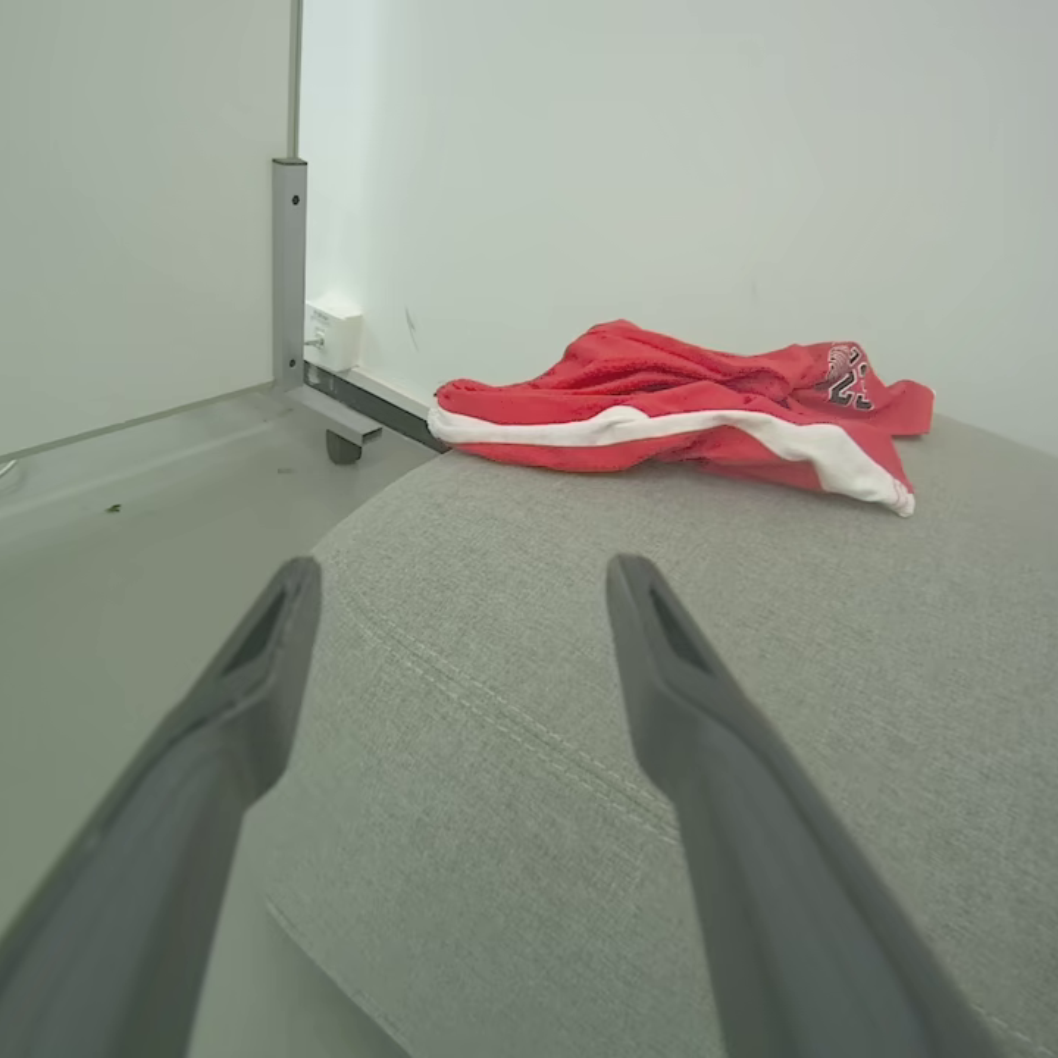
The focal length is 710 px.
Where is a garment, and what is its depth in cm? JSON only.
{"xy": [783, 416], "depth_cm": 37.2}
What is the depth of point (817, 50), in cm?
63.1
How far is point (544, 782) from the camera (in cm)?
25.4
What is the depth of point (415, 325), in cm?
103.6
